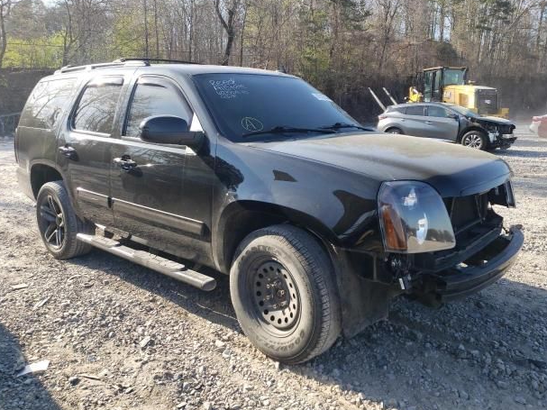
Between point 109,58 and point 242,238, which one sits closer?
point 242,238

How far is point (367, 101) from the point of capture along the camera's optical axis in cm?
3322

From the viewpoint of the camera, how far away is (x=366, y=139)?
3.75m

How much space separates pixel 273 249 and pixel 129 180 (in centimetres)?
162

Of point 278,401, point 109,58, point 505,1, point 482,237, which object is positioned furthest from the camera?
point 505,1

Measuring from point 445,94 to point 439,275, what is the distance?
2273cm

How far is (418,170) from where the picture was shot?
9.64 feet

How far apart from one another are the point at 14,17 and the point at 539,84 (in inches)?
1751

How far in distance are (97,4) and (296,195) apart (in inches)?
1129

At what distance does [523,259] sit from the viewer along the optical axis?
5.18 meters

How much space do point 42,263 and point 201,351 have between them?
2586 mm

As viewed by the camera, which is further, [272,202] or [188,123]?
[188,123]

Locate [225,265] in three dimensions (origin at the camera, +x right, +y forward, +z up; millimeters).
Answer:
(-351, 3586, -443)

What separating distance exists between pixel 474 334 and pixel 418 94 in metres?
23.9

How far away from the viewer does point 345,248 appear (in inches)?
113

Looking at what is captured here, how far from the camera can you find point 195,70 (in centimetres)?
395

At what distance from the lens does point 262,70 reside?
4601mm

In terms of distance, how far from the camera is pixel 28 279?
467 centimetres

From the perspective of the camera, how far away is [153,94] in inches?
160

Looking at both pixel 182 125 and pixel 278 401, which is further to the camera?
pixel 182 125

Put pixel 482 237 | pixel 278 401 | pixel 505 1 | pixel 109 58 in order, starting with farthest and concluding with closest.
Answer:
1. pixel 505 1
2. pixel 109 58
3. pixel 482 237
4. pixel 278 401

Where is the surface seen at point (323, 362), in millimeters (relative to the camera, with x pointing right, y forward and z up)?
(339, 3277, -1060)

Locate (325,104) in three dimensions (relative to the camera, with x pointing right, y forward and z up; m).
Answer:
(0.48, 4.50, 0.93)
